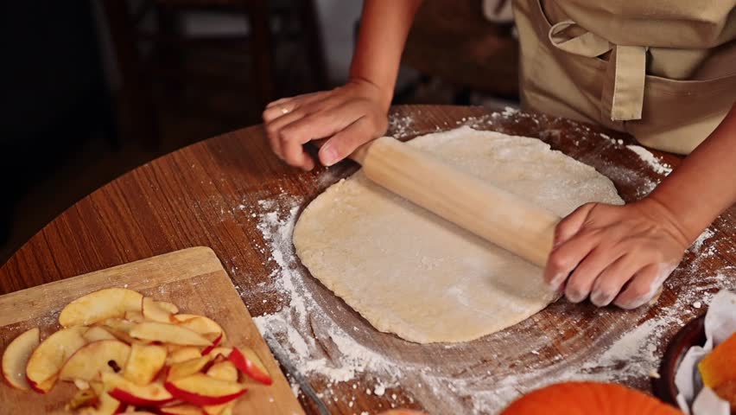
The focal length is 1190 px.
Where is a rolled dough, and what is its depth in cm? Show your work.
Pixel: (436, 252)
Endpoints: (320, 280), (612, 184)
Size in pixels = √((612 - 320)² + (280 - 184)²) = 307 px
True size ≈ 30.3 cm
Distance from the camera = focal length · true size / size in pixels = 1190 · 30.3 / 307 = 117.4 cm
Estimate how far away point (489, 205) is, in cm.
115.6
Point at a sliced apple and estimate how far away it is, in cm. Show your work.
Pixel: (99, 306)
Endpoints: (59, 317), (142, 296)
Size in pixels = √((142 - 59)² + (317 - 296)²) = 86 px
True size ≈ 7.9 cm
Distance from the camera = focal length · true size / size in pixels = 1190 · 7.9 / 86 = 109.3 cm
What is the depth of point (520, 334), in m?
1.082
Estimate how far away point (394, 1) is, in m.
1.366
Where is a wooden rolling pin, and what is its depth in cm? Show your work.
Pixel: (460, 197)
Endpoints: (358, 149), (552, 242)
Size in pixels = √((552 - 358)² + (242 - 149)²) = 215 px
True size ≈ 21.2 cm
Distance from the camera = focal length · true size / size in pixels = 1190 · 21.2 / 215 = 117.3 cm
